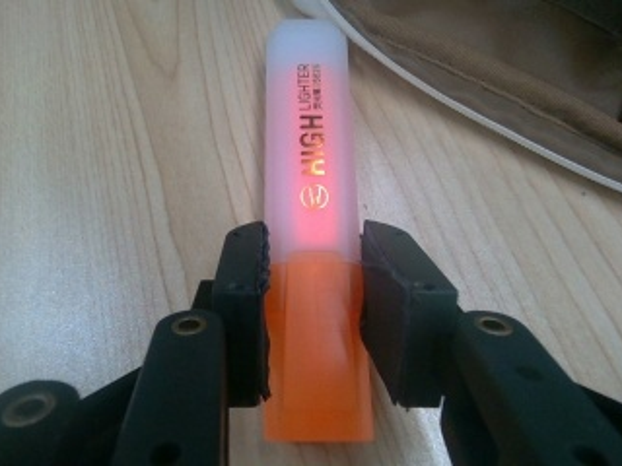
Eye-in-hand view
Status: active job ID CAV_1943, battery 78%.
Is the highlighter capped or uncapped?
The highlighter is capped.
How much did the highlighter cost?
Can't tell from the photo.
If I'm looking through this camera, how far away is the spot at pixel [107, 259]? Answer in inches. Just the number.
4.6
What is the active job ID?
The active job ID is CAV_1943.
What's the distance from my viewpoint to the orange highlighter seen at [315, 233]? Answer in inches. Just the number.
3.5
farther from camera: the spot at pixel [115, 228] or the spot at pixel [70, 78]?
spot at pixel [70, 78]
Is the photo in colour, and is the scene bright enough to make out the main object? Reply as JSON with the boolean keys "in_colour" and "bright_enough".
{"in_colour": true, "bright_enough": true}
